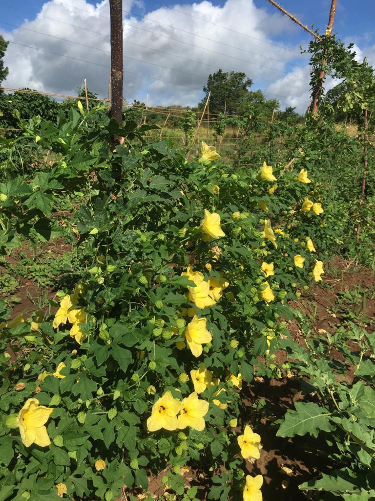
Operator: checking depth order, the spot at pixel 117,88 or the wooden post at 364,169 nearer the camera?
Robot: the spot at pixel 117,88
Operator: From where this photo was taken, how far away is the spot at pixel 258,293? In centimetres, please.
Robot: Its depth is about 163.7 cm.
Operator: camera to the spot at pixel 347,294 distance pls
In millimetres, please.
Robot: Around 3015 mm.
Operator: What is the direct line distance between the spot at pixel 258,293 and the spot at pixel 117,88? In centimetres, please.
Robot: Just about 101.7 cm.
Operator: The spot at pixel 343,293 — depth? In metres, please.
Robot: The depth is 3.030 m.
